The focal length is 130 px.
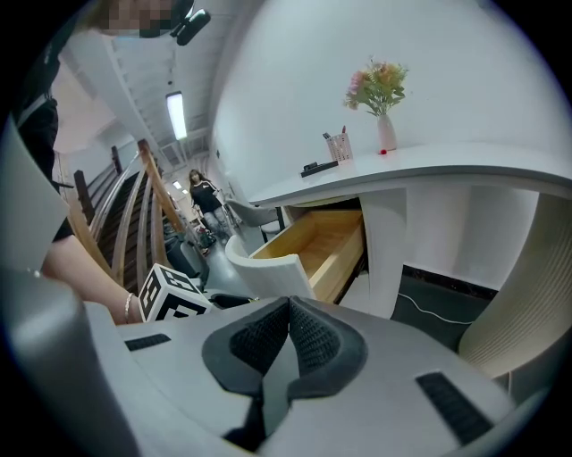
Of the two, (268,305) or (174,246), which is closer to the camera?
(268,305)

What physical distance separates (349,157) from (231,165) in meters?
2.490

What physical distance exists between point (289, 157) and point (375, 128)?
73.8 cm

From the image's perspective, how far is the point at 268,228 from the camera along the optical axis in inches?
46.66

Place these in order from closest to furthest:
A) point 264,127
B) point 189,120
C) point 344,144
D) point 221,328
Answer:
point 221,328
point 344,144
point 264,127
point 189,120

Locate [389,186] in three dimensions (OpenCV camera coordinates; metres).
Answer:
(0.124, -0.051, 0.140)

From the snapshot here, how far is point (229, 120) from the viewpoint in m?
1.543

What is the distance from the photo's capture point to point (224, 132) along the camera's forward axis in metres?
1.861

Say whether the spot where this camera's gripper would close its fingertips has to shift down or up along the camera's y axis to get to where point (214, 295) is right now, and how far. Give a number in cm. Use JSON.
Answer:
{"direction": "down", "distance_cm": 7.5}

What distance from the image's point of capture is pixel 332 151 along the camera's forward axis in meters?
0.485

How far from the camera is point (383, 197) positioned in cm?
25.9

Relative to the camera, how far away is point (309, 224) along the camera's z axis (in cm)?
48.0

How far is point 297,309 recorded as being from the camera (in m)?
0.084

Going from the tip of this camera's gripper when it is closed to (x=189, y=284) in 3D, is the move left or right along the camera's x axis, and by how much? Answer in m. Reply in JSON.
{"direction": "left", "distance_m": 0.134}

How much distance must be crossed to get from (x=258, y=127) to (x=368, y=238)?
57.08 inches

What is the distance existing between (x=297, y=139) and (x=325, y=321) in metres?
1.121

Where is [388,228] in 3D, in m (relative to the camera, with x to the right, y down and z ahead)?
(0.249, 0.002, 0.292)

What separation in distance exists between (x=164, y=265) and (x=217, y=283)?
2.293 feet

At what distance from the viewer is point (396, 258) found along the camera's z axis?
13.88 inches

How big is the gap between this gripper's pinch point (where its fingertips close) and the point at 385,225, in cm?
30.8

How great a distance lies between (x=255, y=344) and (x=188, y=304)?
117 mm

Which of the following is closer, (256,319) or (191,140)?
(256,319)

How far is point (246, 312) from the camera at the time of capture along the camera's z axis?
70 mm

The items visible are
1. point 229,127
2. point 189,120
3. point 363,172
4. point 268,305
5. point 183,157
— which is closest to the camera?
point 268,305

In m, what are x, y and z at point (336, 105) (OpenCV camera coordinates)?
(0.265, -0.673, 0.567)

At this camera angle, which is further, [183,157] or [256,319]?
[183,157]

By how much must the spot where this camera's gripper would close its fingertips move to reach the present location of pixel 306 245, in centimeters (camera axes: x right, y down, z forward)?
(7.2, 1.0, 37.2)
